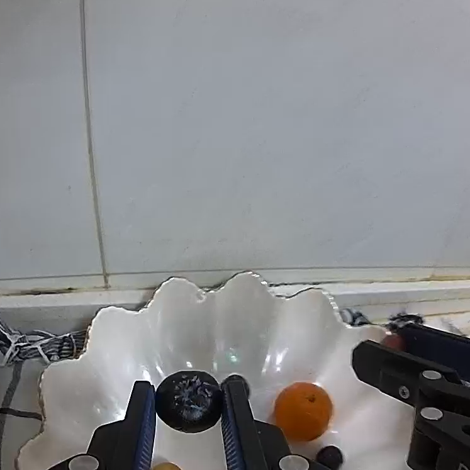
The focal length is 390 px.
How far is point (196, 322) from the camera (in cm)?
31.0
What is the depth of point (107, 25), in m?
0.184
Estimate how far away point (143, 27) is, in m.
0.188
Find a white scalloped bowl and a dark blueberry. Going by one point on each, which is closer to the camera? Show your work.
White scalloped bowl: at (92, 345), depth ≈ 26.7 cm
Dark blueberry: at (189, 402), depth ≈ 11.6 cm
Compare the depths: 11.6 < 26.7
Closer: dark blueberry
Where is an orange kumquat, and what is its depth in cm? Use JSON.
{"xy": [304, 411], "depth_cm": 26.2}
